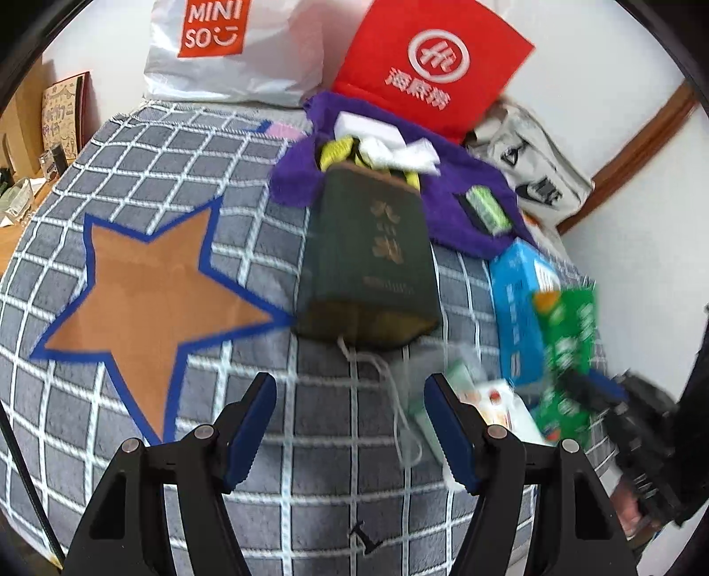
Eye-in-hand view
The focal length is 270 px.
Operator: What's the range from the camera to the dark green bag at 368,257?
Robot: Somewhere near 14.5 centimeters.
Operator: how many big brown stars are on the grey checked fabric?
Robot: There's one big brown star.
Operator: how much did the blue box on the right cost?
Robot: can't tell from the photo
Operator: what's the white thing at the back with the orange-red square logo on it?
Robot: a MINISO bag
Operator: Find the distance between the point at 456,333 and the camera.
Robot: Around 23.3 centimeters.
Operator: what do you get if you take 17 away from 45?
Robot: 45 minus 17 is 28.
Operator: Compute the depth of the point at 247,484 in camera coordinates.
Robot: About 12.5 centimeters from the camera.
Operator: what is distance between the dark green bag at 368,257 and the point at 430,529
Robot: The distance is about 20.1 centimeters.
